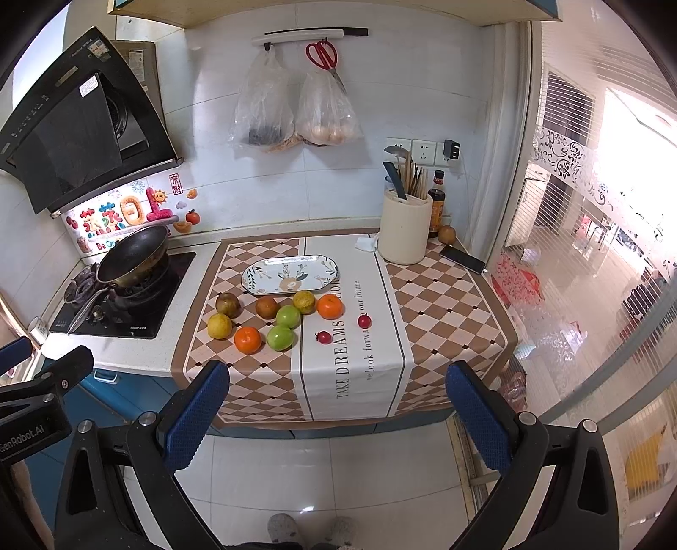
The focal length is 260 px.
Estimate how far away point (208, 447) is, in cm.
101.6
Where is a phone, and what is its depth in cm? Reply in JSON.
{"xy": [462, 259], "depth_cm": 78.9}
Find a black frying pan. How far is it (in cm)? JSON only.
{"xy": [133, 256], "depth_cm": 73.8}
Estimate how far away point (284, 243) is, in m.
0.884
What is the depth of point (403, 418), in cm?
96.9
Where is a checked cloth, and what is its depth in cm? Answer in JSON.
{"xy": [444, 305], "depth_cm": 65.6}
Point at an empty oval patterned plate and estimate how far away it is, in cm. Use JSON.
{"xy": [291, 274], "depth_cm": 75.5}
